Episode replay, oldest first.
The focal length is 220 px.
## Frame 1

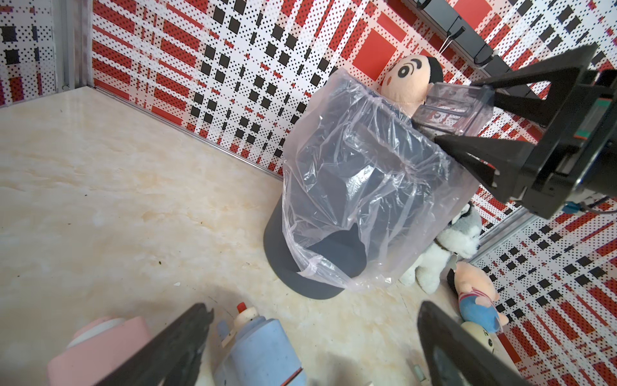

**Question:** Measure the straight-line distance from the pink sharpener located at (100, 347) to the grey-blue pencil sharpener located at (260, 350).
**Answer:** Going straight from the pink sharpener located at (100, 347) to the grey-blue pencil sharpener located at (260, 350) covers 11.6 cm.

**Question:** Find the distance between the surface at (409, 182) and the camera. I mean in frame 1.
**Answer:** The distance from the camera to the surface at (409, 182) is 21.8 cm.

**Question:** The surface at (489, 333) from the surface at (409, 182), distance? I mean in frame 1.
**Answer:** Measured point to point, the surface at (489, 333) and the surface at (409, 182) are 54.3 cm apart.

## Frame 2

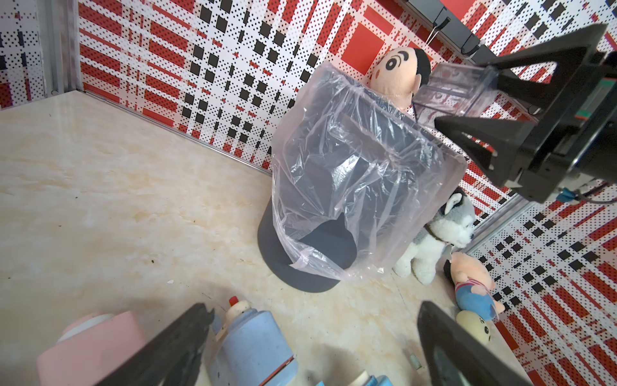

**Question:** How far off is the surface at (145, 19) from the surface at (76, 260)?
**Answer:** A string stretched from the surface at (76, 260) to the surface at (145, 19) would measure 43.0 cm.

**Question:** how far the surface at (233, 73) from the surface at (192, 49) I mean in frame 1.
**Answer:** The Euclidean distance from the surface at (233, 73) to the surface at (192, 49) measures 8.7 cm.

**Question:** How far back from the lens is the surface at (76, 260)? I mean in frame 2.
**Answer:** The surface at (76, 260) sits 24.8 cm from the camera.

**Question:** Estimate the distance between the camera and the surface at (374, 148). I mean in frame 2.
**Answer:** The surface at (374, 148) appears at a camera distance of 21.9 cm.

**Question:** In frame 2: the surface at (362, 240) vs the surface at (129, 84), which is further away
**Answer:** Comparing the surface at (362, 240) with the surface at (129, 84), the object at greater depth is the surface at (129, 84).

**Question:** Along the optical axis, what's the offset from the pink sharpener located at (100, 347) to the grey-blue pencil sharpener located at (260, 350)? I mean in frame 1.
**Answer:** With the pink sharpener located at (100, 347) set to zero depth, the grey-blue pencil sharpener located at (260, 350) sits at 4.4 cm.

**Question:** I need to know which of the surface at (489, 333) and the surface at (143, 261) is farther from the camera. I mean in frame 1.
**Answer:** Out of the surface at (489, 333) and the surface at (143, 261), the one further from the camera is the surface at (489, 333).

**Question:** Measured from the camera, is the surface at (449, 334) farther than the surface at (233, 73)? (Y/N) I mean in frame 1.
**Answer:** N

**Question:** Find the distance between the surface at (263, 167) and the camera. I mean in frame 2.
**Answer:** In camera coordinates, the surface at (263, 167) has a depth of 63.8 cm.

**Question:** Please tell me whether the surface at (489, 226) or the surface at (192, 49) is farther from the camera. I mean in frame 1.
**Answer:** Between the surface at (489, 226) and the surface at (192, 49), the more distant from the lens is the surface at (489, 226).

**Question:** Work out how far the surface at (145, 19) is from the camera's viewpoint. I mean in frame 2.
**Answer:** The surface at (145, 19) appears at a camera distance of 42.3 cm.

